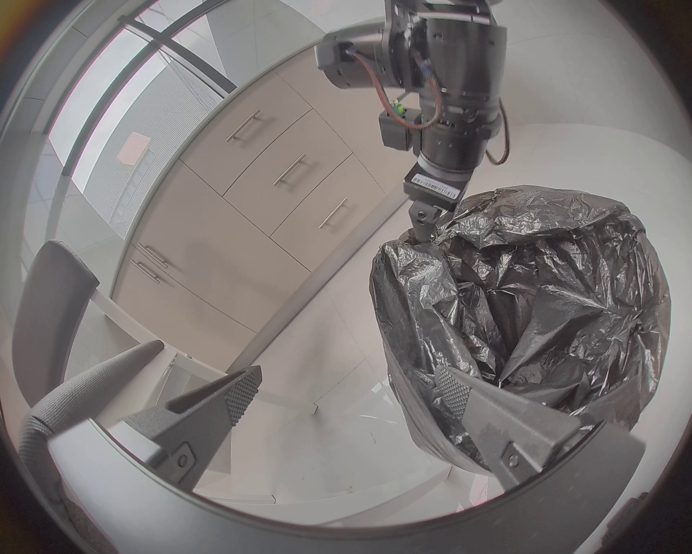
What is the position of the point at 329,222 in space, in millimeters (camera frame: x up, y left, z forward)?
(219, 65, 712)

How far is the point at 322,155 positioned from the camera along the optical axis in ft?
1.974

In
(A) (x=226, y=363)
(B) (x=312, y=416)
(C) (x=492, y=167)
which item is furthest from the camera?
(A) (x=226, y=363)

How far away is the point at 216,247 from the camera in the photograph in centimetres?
59.7

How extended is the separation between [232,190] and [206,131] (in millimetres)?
235

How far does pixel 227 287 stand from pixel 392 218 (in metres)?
0.771

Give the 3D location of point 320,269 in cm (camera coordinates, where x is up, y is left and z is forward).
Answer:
(4.2, 11.2, 81.5)

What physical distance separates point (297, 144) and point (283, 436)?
969 mm

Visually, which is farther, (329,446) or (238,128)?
(238,128)

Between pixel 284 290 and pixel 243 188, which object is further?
pixel 284 290

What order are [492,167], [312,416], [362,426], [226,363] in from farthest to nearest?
1. [226,363]
2. [492,167]
3. [312,416]
4. [362,426]

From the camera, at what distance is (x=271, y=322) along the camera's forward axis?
32.66 inches

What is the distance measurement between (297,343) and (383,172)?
2.577 ft

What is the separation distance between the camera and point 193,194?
1.634ft

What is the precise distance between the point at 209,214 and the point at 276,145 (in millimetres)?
333

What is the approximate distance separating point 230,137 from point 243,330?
29.78 inches

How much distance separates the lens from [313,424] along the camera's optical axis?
0.431m

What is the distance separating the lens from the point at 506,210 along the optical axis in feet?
0.483

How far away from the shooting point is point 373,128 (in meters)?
0.613

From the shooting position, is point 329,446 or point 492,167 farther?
point 492,167

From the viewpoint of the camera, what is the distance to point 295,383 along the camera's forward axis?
588 millimetres

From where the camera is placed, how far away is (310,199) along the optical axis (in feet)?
2.140

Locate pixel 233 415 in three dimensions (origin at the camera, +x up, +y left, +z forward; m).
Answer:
(-0.059, 0.049, 0.062)
